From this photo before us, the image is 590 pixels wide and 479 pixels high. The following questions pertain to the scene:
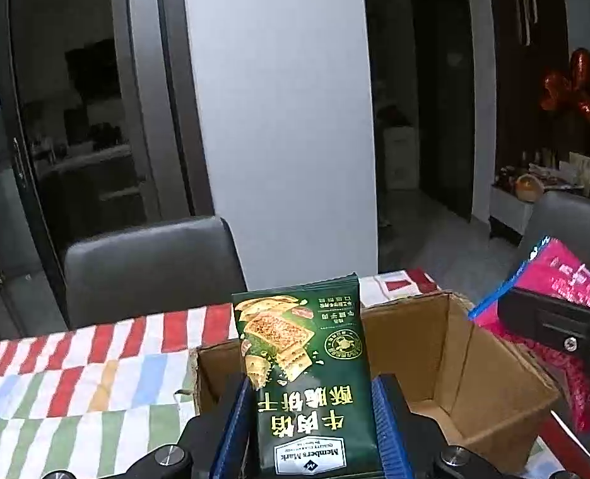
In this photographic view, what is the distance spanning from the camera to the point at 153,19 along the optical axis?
1183 mm

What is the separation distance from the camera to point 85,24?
2.649m

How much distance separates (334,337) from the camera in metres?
0.130

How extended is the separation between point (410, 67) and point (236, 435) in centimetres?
365.7

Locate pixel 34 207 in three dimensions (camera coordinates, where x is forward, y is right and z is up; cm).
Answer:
(130.6, -104.6, 15.9)

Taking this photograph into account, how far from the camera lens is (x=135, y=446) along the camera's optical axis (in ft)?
1.201

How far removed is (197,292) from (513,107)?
90.36 inches

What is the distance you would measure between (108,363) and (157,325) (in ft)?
0.358

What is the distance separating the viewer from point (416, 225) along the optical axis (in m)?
2.753

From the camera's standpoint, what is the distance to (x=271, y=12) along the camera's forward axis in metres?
1.122

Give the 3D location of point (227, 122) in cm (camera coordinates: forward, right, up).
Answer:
(124.6, -22.5, 39.4)

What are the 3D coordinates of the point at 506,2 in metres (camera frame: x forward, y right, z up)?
(1.804, 1.256, 1.512)

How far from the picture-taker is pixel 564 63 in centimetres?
196.5

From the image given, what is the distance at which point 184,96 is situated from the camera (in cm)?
119.1

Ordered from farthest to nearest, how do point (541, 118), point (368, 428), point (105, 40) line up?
point (105, 40) > point (541, 118) > point (368, 428)

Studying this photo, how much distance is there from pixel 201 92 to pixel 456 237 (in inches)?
78.69

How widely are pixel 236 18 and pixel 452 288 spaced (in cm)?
163.7

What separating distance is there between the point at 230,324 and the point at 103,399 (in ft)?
0.740

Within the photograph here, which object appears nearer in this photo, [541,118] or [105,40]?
[541,118]

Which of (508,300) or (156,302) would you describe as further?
(156,302)

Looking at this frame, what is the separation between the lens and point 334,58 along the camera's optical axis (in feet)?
3.984

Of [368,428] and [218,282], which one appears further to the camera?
[218,282]

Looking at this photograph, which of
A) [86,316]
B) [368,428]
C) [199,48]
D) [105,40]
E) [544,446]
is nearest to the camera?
[368,428]
